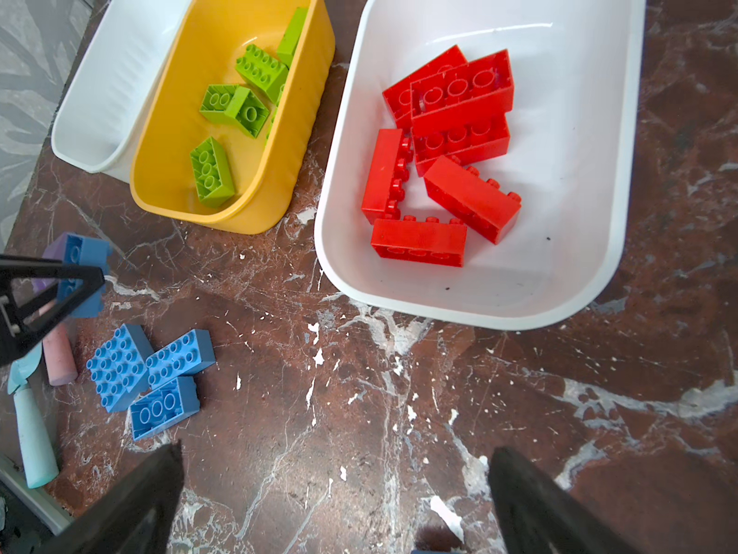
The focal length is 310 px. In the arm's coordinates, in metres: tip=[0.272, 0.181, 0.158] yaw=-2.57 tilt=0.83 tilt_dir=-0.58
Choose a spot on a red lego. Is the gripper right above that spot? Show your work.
Red lego: at (474, 200)
Going straight down, the gripper lands at: (411, 408)
Error right in the picture ≈ 0.057 m
Error up in the picture ≈ 0.125 m
Picture right, in the arm's axes = (cos(yaw), sin(yaw)) = (cos(-2.57), sin(-2.57)) = (-0.841, -0.541)
Picture up, in the arm's axes = (-sin(yaw), cos(yaw)) = (0.541, -0.841)
Move = error right · picture right + error up · picture up = 0.057 · (-0.841, -0.541) + 0.125 · (0.541, -0.841) = (0.020, -0.136) m
New position = tip + move = (0.272, 0.181) + (0.020, -0.136) = (0.292, 0.045) m
Length of the move = √(0.020² + (-0.136)²) = 0.137 m
Lined up (within 0.02 m)? 0.137 ≥ 0.02, so no
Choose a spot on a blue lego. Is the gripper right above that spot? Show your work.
Blue lego: at (168, 404)
Going straight down, the gripper lands at: (411, 408)
Error right in the picture ≈ -0.217 m
Error up in the picture ≈ -0.002 m
Picture right, in the arm's axes = (cos(yaw), sin(yaw)) = (cos(-2.57), sin(-2.57)) = (-0.841, -0.541)
Picture up, in the arm's axes = (-sin(yaw), cos(yaw)) = (0.541, -0.841)
Move = error right · picture right + error up · picture up = -0.217 · (-0.841, -0.541) + (-0.002) · (0.541, -0.841) = (0.181, 0.119) m
New position = tip + move = (0.272, 0.181) + (0.181, 0.119) = (0.453, 0.300) m
Length of the move = √(0.181² + 0.119²) = 0.217 m
Lined up (within 0.02 m)? 0.217 ≥ 0.02, so no
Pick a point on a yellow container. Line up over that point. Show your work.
Yellow container: at (220, 26)
Going straight down, the gripper lands at: (411, 408)
Error right in the picture ≈ -0.173 m
Error up in the picture ≈ 0.373 m
Picture right, in the arm's axes = (cos(yaw), sin(yaw)) = (cos(-2.57), sin(-2.57)) = (-0.841, -0.541)
Picture up, in the arm's axes = (-sin(yaw), cos(yaw)) = (0.541, -0.841)
Move = error right · picture right + error up · picture up = -0.173 · (-0.841, -0.541) + 0.373 · (0.541, -0.841) = (0.347, -0.220) m
New position = tip + move = (0.272, 0.181) + (0.347, -0.220) = (0.619, -0.039) m
Length of the move = √(0.347² + (-0.220)²) = 0.411 m
Lined up before moving (within 0.02 m)? 0.411 ≥ 0.02, so no
